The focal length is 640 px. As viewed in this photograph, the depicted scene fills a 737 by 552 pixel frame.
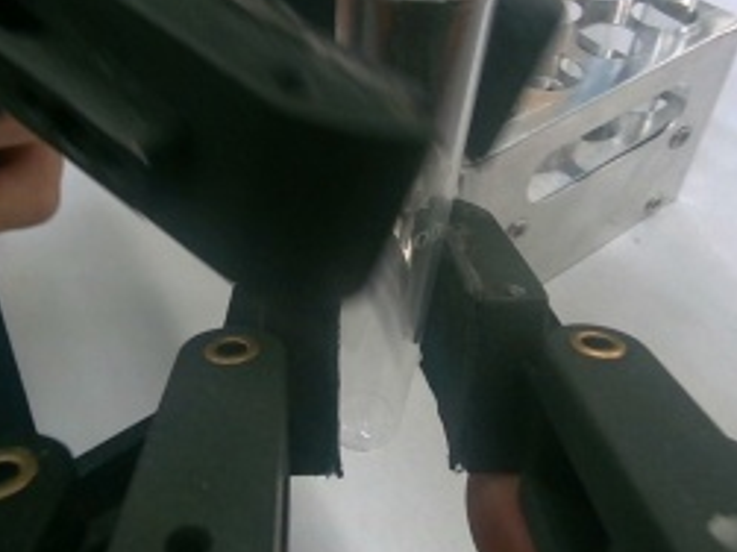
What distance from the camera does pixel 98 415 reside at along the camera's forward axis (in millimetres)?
208

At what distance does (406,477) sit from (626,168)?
11.8cm

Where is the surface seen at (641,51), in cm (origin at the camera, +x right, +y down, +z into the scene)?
(7.7, -6.4, 18.3)

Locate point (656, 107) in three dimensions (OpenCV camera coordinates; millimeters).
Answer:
(87, -51, 197)

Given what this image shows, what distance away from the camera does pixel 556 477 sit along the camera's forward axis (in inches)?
2.93

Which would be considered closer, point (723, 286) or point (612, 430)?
point (612, 430)

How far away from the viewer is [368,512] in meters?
0.181

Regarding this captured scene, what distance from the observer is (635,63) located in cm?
18.0

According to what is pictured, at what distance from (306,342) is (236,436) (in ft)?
0.065

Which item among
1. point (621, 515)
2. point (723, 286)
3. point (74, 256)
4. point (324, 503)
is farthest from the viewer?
point (74, 256)

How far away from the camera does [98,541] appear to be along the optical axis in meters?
0.060

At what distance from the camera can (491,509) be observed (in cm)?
8.4

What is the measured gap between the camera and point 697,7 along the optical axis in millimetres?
194

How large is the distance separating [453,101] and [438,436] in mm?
145

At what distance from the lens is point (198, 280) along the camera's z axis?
0.789ft

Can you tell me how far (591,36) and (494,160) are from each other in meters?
0.059

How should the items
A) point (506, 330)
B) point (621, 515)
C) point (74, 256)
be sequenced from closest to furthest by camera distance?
1. point (621, 515)
2. point (506, 330)
3. point (74, 256)

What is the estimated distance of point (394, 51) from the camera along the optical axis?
64 millimetres

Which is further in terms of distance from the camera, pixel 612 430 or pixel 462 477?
pixel 462 477

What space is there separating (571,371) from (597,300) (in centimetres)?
16.0

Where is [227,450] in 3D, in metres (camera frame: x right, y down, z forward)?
(-0.013, 0.016, 0.058)

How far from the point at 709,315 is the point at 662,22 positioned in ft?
0.307

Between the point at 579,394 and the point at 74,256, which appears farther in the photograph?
the point at 74,256
